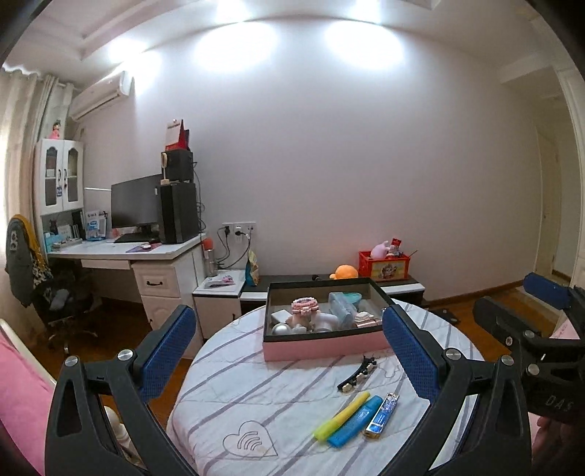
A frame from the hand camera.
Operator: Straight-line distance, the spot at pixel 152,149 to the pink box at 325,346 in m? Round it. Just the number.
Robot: 1.8
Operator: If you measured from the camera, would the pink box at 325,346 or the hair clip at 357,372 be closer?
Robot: hair clip
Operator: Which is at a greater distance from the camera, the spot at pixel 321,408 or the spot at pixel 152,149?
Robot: spot at pixel 152,149
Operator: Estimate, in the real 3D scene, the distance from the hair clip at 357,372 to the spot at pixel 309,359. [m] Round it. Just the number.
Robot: 0.1
